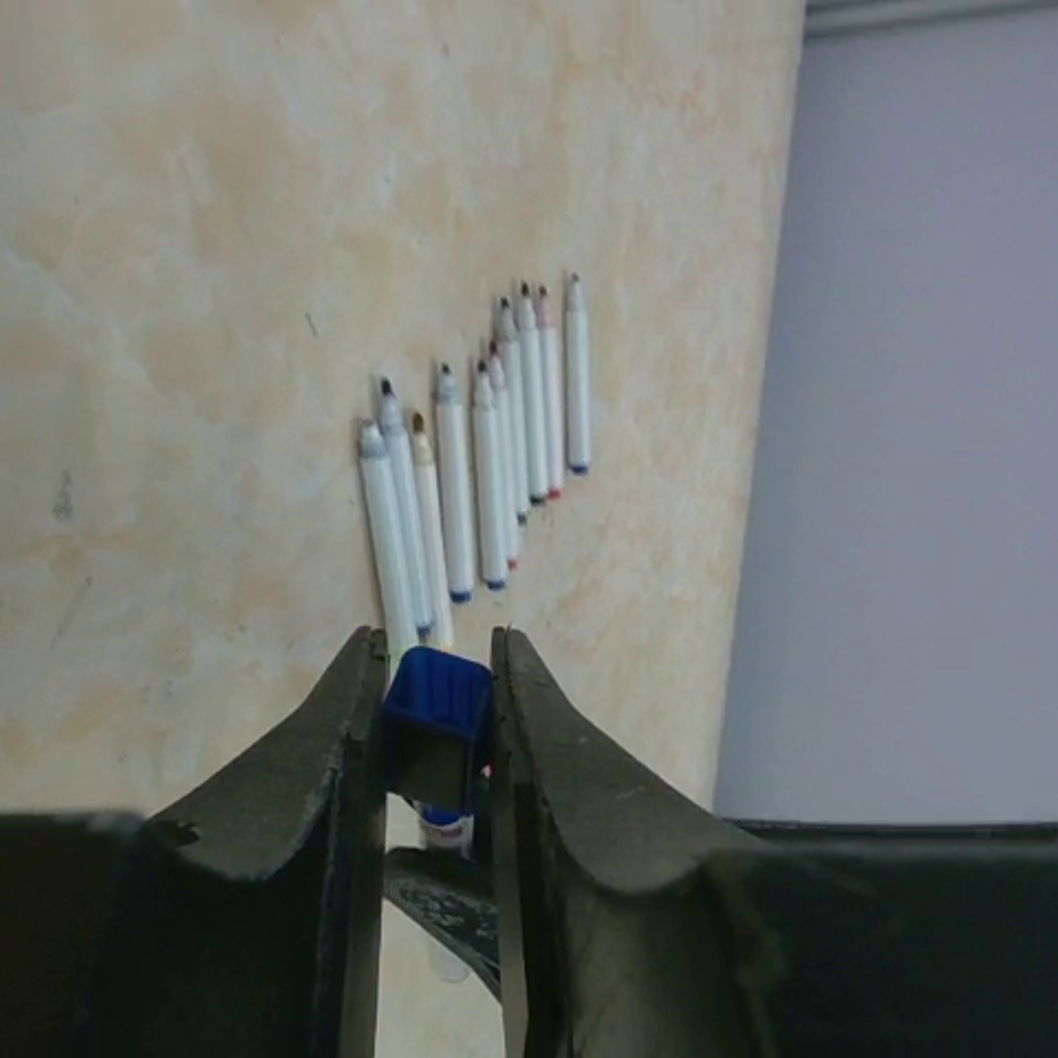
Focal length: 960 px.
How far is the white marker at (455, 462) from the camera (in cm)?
33.8
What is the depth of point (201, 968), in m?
0.049
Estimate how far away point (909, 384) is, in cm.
71.7
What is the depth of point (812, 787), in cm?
74.8
